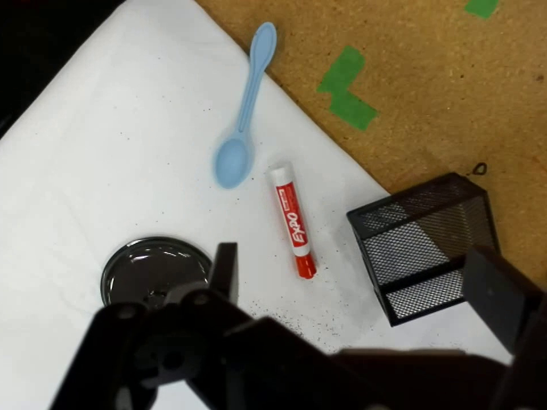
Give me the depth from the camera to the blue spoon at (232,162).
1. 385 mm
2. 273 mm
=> 1. 385 mm
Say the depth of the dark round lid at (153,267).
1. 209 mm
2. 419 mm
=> 2. 419 mm
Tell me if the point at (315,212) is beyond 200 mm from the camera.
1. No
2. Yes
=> 2. Yes
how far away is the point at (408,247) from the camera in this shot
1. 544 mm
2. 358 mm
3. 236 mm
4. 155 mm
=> 2. 358 mm
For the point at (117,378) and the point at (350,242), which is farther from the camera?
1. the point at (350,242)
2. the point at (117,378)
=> 1. the point at (350,242)
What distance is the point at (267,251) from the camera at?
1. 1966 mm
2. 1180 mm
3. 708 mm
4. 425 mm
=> 4. 425 mm
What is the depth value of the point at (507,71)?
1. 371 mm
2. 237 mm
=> 1. 371 mm
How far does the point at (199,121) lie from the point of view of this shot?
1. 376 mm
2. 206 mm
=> 1. 376 mm
